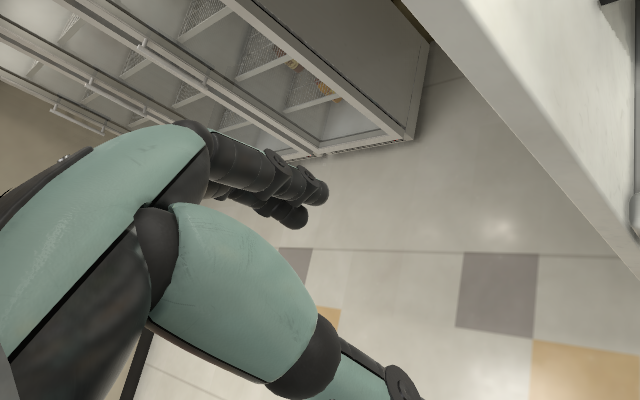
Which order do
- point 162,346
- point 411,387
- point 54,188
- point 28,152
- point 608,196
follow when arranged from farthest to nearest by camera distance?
point 162,346
point 28,152
point 608,196
point 411,387
point 54,188

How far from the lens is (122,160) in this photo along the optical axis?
0.276 feet

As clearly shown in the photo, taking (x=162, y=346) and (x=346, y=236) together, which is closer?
(x=346, y=236)

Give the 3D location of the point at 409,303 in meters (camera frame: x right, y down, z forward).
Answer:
(0.396, 0.458, 1.963)

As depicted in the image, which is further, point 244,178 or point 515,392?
point 515,392

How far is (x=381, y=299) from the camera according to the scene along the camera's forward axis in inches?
81.58

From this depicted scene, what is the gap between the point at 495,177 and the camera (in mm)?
1902

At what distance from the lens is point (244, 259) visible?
3.14 inches

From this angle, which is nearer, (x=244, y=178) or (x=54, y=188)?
(x=54, y=188)

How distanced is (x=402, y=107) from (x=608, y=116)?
5.028 feet

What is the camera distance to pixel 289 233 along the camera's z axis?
106.74 inches

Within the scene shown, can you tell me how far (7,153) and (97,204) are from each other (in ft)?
10.971

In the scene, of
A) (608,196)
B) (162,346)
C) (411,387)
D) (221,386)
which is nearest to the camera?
(411,387)

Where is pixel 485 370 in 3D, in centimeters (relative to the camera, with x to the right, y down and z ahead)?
(61.2, 63.1, 164.1)

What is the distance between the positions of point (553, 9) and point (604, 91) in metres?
0.238

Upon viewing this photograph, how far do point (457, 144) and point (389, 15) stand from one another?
0.715 metres

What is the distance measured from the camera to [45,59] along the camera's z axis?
225.6cm

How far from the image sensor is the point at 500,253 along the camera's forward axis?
176.4 cm

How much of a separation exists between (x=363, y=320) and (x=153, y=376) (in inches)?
74.25

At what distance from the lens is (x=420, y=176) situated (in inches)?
85.88

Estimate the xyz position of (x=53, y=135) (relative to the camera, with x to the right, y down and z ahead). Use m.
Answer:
(-1.788, -0.433, 2.975)

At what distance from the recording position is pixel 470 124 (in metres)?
2.091

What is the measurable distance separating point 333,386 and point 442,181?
6.798 feet
